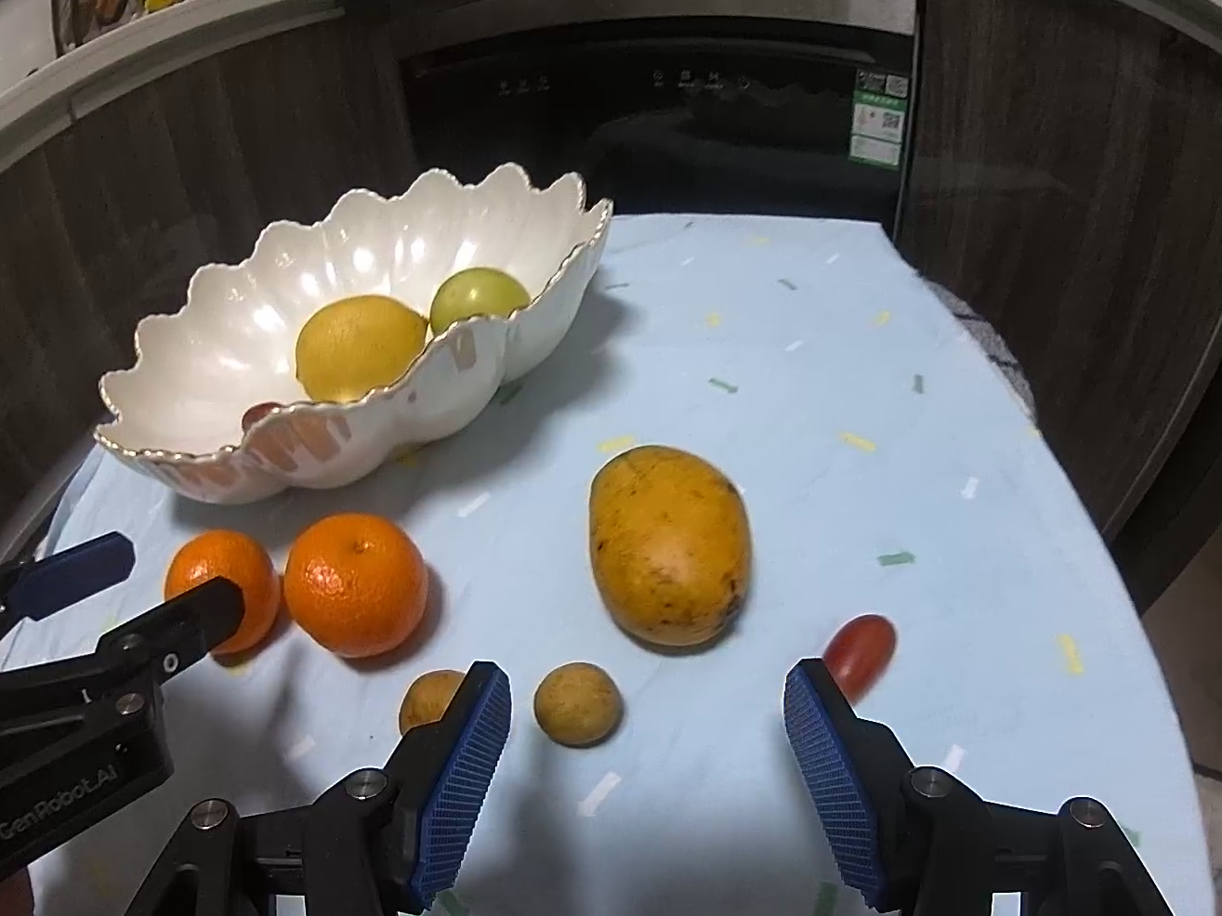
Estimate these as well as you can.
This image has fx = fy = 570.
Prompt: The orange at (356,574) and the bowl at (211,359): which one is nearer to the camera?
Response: The nearer one is the orange.

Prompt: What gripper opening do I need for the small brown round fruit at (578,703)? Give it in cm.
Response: Close to 2.2 cm.

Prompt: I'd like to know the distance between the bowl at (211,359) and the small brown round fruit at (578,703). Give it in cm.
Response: Somewhere around 31.2 cm.

